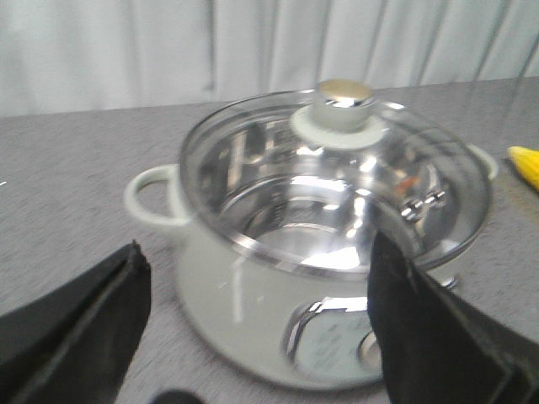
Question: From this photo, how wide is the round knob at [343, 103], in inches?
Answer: Probably around 1.6 in.

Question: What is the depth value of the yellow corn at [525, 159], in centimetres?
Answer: It's 55.6 cm away.

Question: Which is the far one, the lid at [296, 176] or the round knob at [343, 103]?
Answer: That would be the lid.

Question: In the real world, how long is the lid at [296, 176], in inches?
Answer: About 9.0 in, I think.

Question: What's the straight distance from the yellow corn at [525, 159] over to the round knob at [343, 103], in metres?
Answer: ~0.400 m

